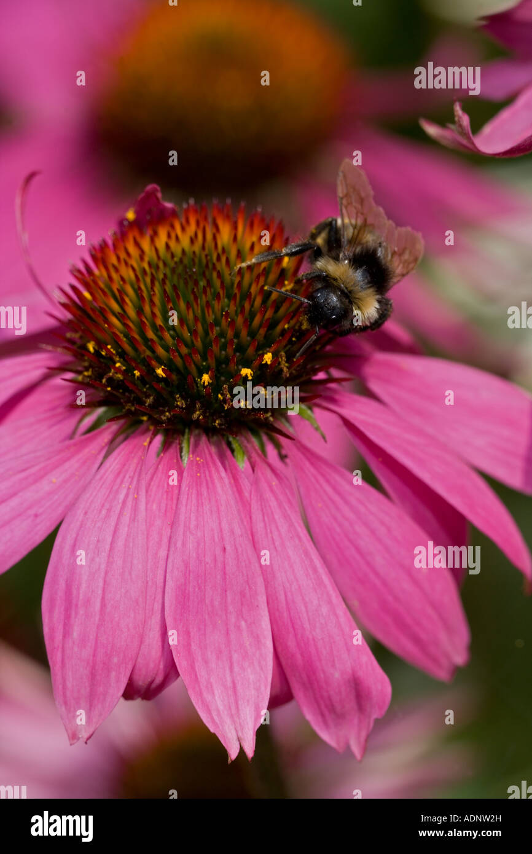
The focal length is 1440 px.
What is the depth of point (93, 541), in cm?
16.2
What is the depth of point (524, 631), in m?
0.219
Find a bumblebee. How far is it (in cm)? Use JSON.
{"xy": [350, 260], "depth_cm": 18.1}
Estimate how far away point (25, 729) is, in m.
0.235
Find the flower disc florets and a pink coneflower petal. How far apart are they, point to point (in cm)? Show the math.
Flower disc florets: pixel (187, 319), depth ≈ 18.0 cm
Pink coneflower petal: pixel (217, 604), depth ≈ 15.9 cm
Gap across the image ≈ 3.3 cm
Depth gap = 18.0 − 15.9 = 2.1 cm
Straight-line distance = √(gap across the image² + depth gap²) = √(3.3² + 2.1²) = 3.9 cm
